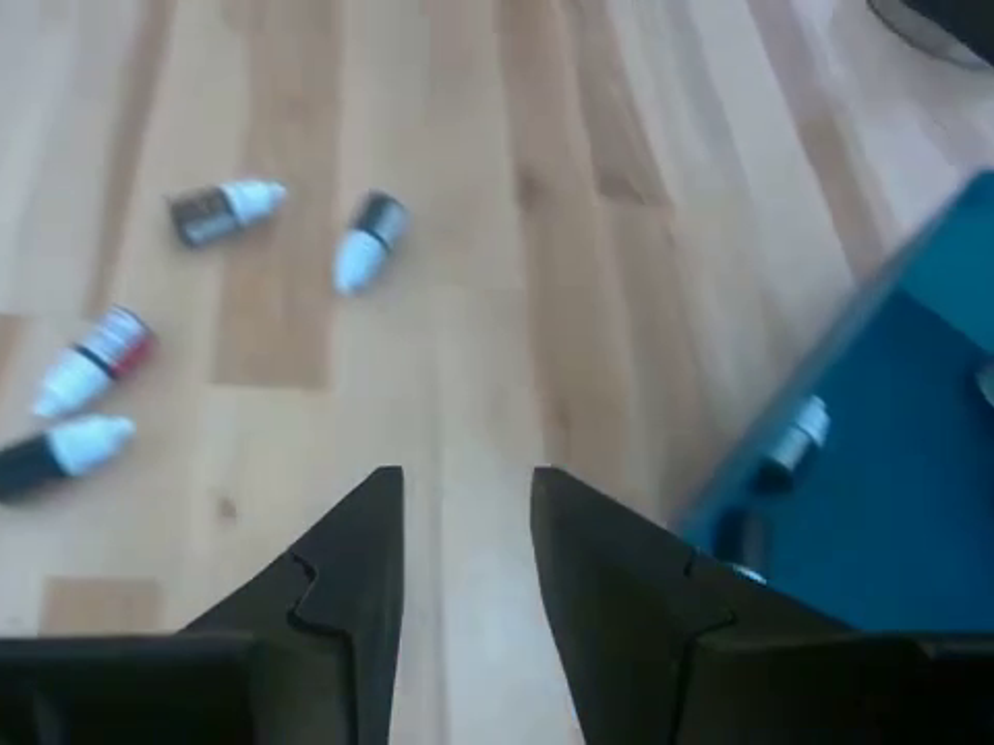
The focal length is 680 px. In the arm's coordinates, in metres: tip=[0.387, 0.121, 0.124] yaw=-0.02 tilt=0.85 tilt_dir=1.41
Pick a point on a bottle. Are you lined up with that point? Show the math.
Bottle: pixel (100, 361)
Spot straight below the gripper: (371, 613)
Error right in the picture ≈ -0.101 m
Error up in the picture ≈ 0.082 m
Picture right, in the arm's axes = (cos(yaw), sin(yaw)) = (cos(-0.02), sin(-0.02)) = (1.000, -0.020)
Picture up, in the arm's axes = (-sin(yaw), cos(yaw)) = (0.020, 1.000)
Move = error right × picture right + error up × picture up = -0.101 × (1.000, -0.020) + 0.082 × (0.020, 1.000) = (-0.099, 0.084) m
New position = tip + move = (0.387, 0.121) + (-0.099, 0.084) = (0.288, 0.205) m
Length of the move = √((-0.099)² + 0.084²) = 0.130 m
Lined up (within 0.02 m)? 0.130 ≥ 0.02, so no
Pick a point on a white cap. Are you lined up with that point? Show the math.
White cap: pixel (363, 255)
Spot straight below the gripper: (371, 613)
Error right in the picture ≈ -0.008 m
Error up in the picture ≈ 0.141 m
Picture right, in the arm's axes = (cos(yaw), sin(yaw)) = (cos(-0.02), sin(-0.02)) = (1.000, -0.020)
Picture up, in the arm's axes = (-sin(yaw), cos(yaw)) = (0.020, 1.000)
Move = error right × picture right + error up × picture up = -0.008 × (1.000, -0.020) + 0.141 × (0.020, 1.000) = (-0.005, 0.141) m
New position = tip + move = (0.387, 0.121) + (-0.005, 0.141) = (0.382, 0.262) m
Length of the move = √((-0.005)² + 0.141²) = 0.141 m
Lined up (within 0.02 m)? 0.141 ≥ 0.02, so no
